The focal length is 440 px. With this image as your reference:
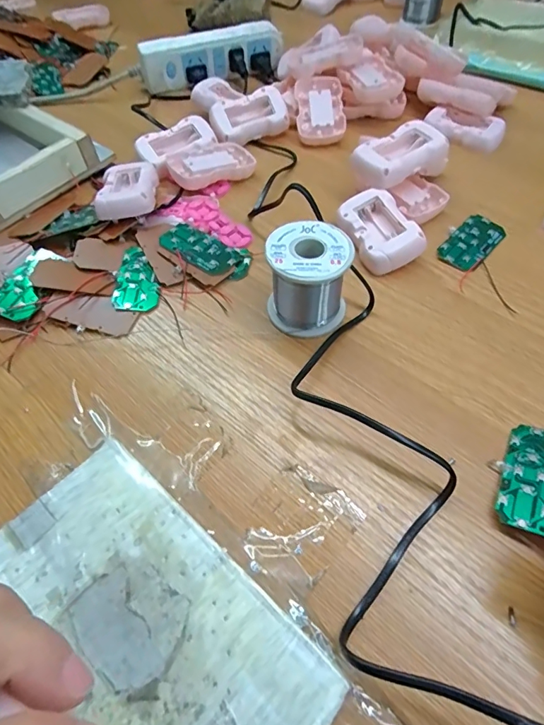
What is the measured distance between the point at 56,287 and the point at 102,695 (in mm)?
291

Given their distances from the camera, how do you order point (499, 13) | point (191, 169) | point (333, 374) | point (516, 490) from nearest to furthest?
point (516, 490)
point (333, 374)
point (191, 169)
point (499, 13)

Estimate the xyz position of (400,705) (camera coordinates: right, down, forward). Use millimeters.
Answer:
(63, 167, 215)

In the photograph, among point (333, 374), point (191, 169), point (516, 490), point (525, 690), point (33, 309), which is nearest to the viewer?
point (525, 690)

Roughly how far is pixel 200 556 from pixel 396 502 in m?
0.121

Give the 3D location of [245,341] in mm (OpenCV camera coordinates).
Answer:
(-21, -16, 348)

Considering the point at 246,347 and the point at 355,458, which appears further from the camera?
the point at 246,347

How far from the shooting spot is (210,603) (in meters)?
0.238

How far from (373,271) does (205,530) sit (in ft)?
0.814

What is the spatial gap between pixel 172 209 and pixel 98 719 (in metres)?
0.396

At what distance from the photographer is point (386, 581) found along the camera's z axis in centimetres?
24.4

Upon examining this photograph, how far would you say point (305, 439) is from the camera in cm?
29.7

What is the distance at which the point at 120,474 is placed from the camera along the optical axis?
28.1 cm

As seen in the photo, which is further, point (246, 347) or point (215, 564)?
point (246, 347)

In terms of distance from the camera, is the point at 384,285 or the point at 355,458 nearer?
the point at 355,458

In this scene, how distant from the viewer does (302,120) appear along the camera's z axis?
0.514 m

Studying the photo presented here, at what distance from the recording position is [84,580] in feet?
0.807

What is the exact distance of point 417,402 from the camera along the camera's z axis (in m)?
0.311

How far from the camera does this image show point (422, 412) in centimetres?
30.7

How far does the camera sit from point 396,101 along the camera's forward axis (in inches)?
21.11

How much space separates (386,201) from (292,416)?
8.77 inches

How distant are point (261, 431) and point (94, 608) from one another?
0.138m

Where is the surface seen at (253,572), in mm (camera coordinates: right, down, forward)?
(-10, 117, 246)
